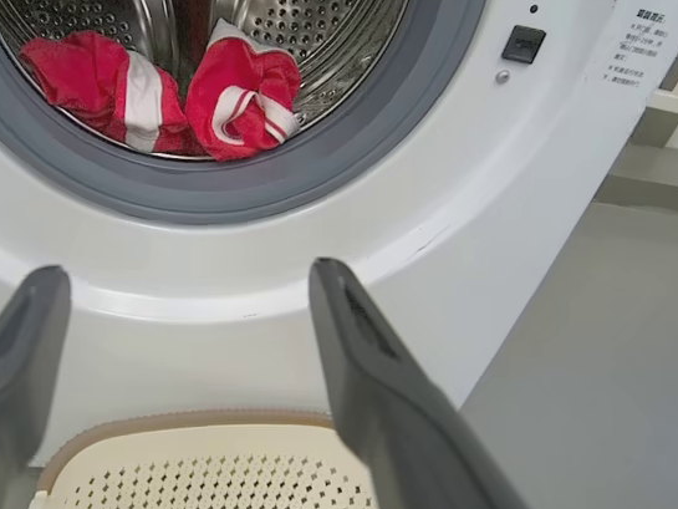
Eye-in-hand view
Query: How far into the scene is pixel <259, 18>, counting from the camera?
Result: That's 25.1 inches.
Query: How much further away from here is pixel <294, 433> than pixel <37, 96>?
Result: Close to 5.8 inches.
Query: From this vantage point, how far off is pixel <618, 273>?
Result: Looks like 46.8 inches.
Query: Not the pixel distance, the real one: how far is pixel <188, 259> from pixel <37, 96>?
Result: That's roughly 6.1 inches.
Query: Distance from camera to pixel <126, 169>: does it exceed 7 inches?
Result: yes
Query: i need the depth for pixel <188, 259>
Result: It's roughly 16.8 inches from the lens.
